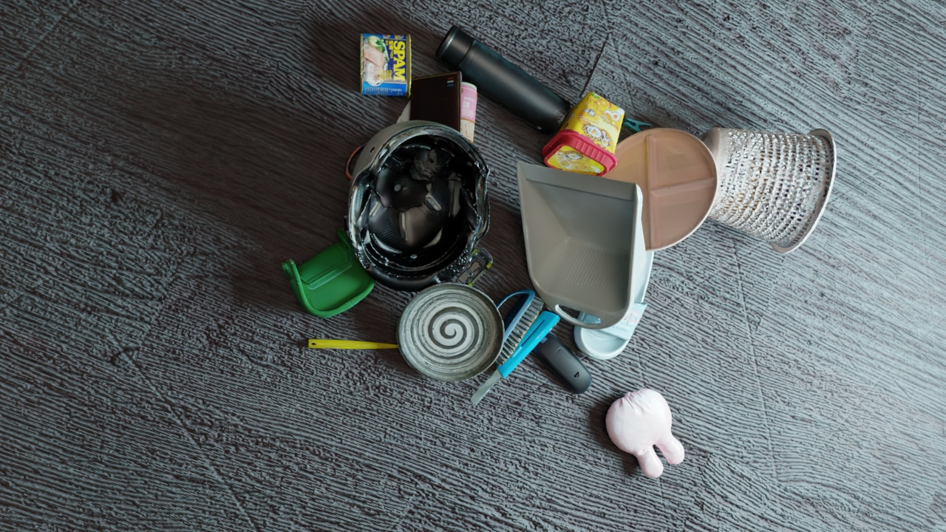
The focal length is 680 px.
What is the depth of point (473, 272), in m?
1.151
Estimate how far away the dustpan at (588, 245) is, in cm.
110.9
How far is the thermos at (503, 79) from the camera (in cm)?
117.5
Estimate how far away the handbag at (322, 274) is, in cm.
110.3
